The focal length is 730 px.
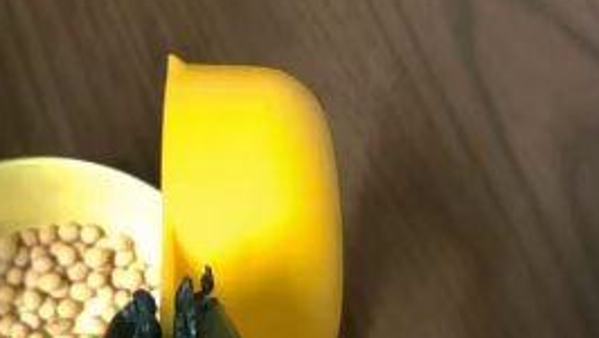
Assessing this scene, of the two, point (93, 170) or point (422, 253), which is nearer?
point (93, 170)

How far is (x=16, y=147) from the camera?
0.924ft

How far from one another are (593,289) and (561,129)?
0.220 ft

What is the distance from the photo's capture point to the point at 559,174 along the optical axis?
1.107ft

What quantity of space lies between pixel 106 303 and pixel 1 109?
0.10 m

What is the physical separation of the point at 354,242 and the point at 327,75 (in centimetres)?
7.1

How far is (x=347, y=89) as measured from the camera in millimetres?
323

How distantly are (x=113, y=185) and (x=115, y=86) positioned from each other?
0.319 feet

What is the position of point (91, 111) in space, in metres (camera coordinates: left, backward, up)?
(0.086, -0.293, 0.023)

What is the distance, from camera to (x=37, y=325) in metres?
0.23

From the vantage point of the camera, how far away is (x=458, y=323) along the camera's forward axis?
12.26 inches

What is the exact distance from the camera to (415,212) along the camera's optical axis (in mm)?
317

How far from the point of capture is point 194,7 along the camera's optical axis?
1.030ft

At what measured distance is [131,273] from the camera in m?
0.24

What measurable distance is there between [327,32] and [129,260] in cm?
14.4

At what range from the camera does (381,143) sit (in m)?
0.32

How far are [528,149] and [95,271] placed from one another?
19.6cm

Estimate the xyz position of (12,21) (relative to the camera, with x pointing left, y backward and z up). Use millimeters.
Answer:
(122, -292, 63)

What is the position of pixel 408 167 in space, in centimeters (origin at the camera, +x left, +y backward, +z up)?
(-4.3, -32.1, 0.1)
